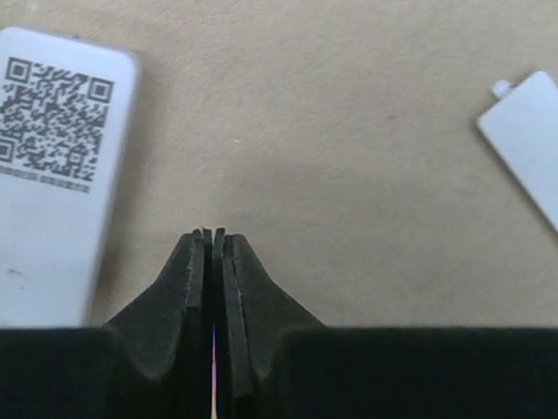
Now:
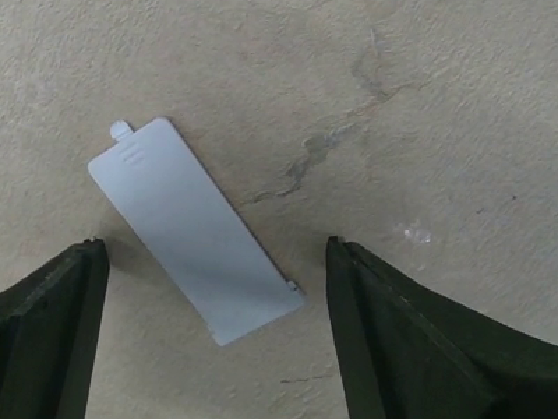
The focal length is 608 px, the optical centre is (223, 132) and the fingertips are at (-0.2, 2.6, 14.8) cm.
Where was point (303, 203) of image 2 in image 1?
out of view
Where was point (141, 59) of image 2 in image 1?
[515, 24]
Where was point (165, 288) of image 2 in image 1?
[535, 230]
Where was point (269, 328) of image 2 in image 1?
out of view
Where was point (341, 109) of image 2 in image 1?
out of view
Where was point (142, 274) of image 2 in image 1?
[515, 220]
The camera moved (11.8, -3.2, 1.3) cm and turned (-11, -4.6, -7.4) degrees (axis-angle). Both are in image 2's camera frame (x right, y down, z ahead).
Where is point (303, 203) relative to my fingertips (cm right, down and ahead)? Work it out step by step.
Match in image 1: out of view, so can't triangulate
Depth by eye ≈ 14.9 cm
Right of the camera = (x − centre x) × depth ÷ focal length = (303 − 223) × 14.9 ÷ 608 = 2.0 cm
Down from the camera = (y − centre y) × depth ÷ focal length = (203 − 132) × 14.9 ÷ 608 = 1.7 cm
From the fingertips = (right, down, depth) − fingertips = (2.0, 1.7, 14.9) − (-0.2, 2.6, 14.8) = (2.2, -0.9, 0.1) cm
Would the fingertips close on that exact spot? maybe
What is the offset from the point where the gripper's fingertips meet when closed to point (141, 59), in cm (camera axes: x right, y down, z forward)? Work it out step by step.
Match in image 1: (515, 24)
Lens distortion: small
Without the rotation = (515, 24) rotated by (11, 4.6, 7.4) degrees = (615, -63)
Parallax in x = 615 − 141 = 474 px
Pixels from centre = 615 − 223 = 392 px
Depth = (focal length × move right − pixels from centre × move ahead) ÷ parallax = (608 × 11.8 − 392 × 1.3) ÷ 474 = (7174.4 − 509.6) ÷ 474 = 6664.8 ÷ 474 = 14.1 cm
Right of the camera = (x − centre x) × depth ÷ focal length = (141 − 223) × 14.1 ÷ 608 = -1.9 cm
Down from the camera = (y − centre y) × depth ÷ focal length = (59 − 132) × 14.1 ÷ 608 = -1.7 cm
From the fingertips = (right, down, depth) − fingertips = (-1.9, -1.7, 14.1) − (-0.2, 2.6, 14.8) = (-1.7, -4.3, -0.7) cm
Would the fingertips close on that exact spot? no
